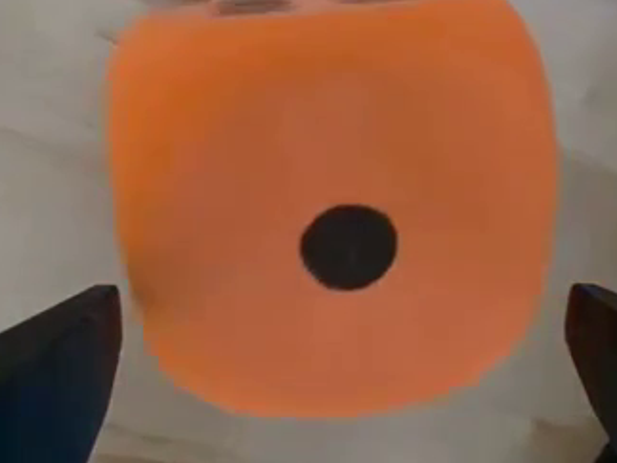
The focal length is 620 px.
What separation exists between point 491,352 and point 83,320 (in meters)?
0.079

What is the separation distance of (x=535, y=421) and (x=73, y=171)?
7.17 inches

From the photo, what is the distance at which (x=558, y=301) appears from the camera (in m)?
0.211

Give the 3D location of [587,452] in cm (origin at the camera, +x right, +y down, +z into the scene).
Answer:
(10.5, 8.3, 23.8)

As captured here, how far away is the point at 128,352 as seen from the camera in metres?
0.204

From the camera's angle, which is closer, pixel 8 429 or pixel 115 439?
pixel 8 429

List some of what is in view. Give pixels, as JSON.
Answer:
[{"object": "orange die", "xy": [331, 201]}]

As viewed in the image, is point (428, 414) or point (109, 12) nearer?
point (109, 12)

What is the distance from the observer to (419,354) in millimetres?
123

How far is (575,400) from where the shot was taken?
0.750 feet

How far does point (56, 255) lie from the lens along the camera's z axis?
18.9 centimetres

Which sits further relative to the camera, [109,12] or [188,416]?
[188,416]

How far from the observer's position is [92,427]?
0.312 feet

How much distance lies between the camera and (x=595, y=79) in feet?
0.596

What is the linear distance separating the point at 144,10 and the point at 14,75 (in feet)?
0.133

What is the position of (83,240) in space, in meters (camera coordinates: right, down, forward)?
(-0.069, 0.003, 0.187)

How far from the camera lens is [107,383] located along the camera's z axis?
10.0cm

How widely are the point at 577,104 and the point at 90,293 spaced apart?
0.495 feet
